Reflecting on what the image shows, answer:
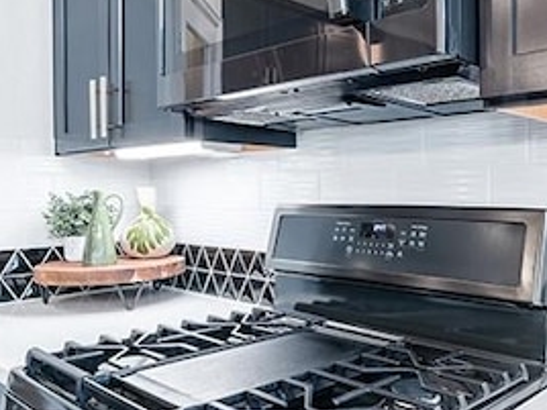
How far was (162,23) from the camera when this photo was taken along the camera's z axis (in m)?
1.42

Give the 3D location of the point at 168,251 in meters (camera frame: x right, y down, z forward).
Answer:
(-0.31, 0.15, 2.08)

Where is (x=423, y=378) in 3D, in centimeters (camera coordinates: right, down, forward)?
(25, 29, 99)

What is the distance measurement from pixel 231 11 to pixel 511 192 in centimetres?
65

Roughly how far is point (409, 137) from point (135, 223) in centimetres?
107

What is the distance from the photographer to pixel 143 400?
975 mm

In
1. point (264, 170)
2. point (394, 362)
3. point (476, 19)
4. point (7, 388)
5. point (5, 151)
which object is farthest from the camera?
point (5, 151)

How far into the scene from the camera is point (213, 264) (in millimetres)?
1991

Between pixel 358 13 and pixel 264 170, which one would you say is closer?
pixel 358 13

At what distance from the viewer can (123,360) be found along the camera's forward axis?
4.03 ft

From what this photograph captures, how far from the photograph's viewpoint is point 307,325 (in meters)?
1.41

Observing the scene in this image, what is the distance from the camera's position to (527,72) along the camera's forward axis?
2.52 feet

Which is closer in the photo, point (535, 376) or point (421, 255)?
point (535, 376)

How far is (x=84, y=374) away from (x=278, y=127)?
0.78m

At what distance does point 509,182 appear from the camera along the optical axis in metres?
1.14

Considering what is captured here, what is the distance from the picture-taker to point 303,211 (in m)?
1.54

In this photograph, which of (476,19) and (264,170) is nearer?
(476,19)

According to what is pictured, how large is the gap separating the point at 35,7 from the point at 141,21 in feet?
2.19

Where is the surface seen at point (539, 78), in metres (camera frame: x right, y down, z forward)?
(0.36, -0.17, 0.75)

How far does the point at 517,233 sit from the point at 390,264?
1.00ft

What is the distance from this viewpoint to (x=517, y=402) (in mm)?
891

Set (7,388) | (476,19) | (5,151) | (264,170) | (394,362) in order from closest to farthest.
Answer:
(476,19)
(394,362)
(7,388)
(264,170)
(5,151)

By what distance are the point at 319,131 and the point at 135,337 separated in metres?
0.65
